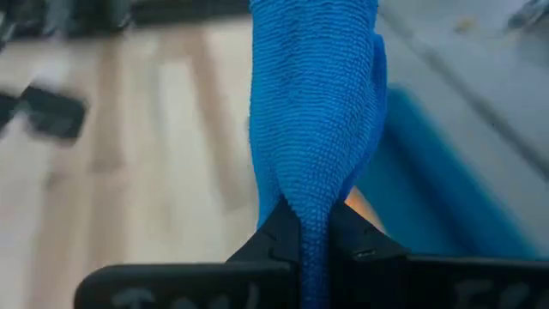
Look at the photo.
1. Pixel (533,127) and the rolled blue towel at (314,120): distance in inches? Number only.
66.8
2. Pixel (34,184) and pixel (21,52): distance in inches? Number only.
9.6
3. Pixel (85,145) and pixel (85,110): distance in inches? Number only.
2.5
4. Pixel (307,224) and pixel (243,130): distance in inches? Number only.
9.9
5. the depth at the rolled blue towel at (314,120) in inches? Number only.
3.6
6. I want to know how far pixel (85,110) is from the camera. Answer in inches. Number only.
10.5
